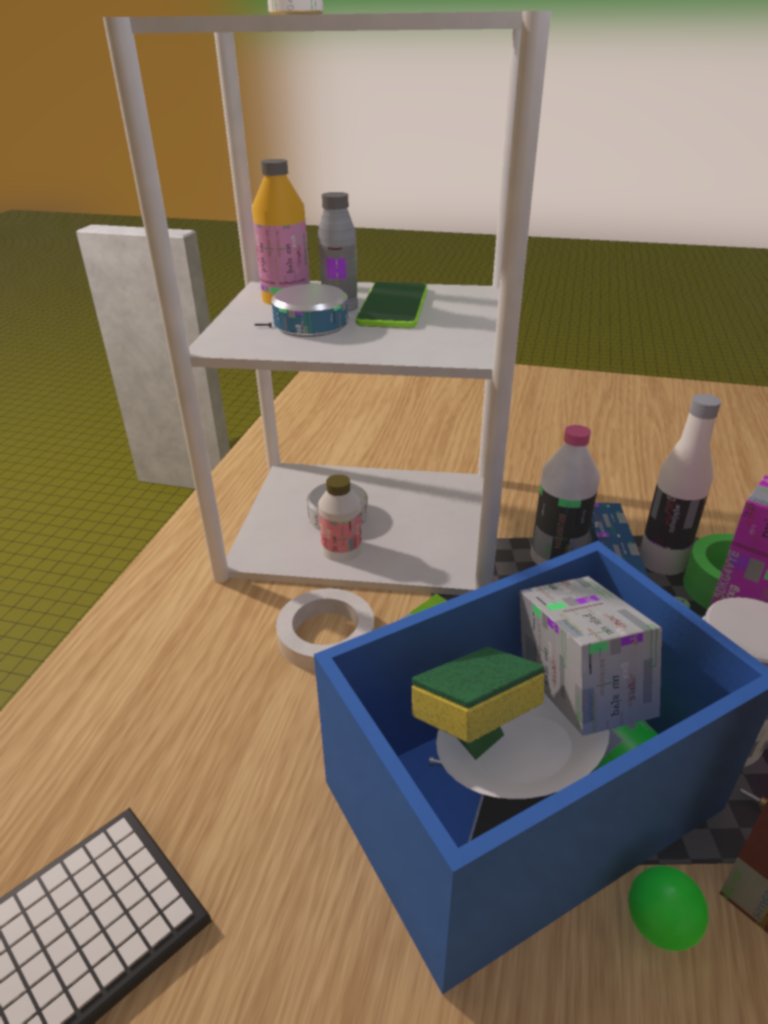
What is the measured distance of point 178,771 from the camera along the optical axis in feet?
2.185

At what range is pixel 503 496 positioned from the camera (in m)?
1.048

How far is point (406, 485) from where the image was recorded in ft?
3.454

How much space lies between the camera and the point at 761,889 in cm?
52.7

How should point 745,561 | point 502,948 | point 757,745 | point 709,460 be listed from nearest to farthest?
point 502,948 < point 757,745 < point 745,561 < point 709,460

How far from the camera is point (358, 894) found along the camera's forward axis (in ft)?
1.869

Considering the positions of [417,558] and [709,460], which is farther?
[417,558]

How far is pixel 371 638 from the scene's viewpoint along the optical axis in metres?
0.569

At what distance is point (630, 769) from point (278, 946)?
0.995ft

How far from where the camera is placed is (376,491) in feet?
3.412

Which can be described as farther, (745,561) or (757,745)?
(745,561)

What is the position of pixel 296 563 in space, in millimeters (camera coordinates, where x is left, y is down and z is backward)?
(113, 67, -902)

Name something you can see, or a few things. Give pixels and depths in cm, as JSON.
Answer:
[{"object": "bottle", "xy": [340, 520], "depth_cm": 86.6}]

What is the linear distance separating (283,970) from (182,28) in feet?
2.424

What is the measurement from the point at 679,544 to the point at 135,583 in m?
0.686

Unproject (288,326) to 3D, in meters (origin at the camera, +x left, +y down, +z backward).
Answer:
(0.104, -0.203, -0.764)

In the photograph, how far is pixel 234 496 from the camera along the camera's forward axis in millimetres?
1055

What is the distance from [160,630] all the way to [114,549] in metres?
1.224
